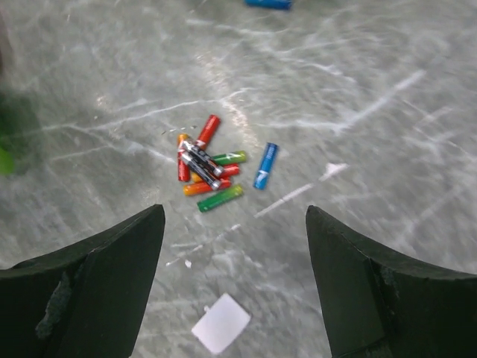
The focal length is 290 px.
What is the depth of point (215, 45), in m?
0.28
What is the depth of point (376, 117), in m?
0.27
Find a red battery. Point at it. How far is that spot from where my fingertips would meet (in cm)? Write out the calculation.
Where the fingertips would meet: pixel (233, 213), depth ≈ 14.9 cm
Red battery: pixel (212, 123), depth ≈ 26.7 cm
Ahead = object depth − fingertip depth = 26.7 − 14.9 = 11.8 cm
Right of the fingertips ≈ -2.3 cm
Down from the fingertips ≈ -6.7 cm
Distance = √(ahead² + right² + down²) = √(11.8² + (-2.3)² + (-6.7)²) = 13.8 cm
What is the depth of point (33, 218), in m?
0.28
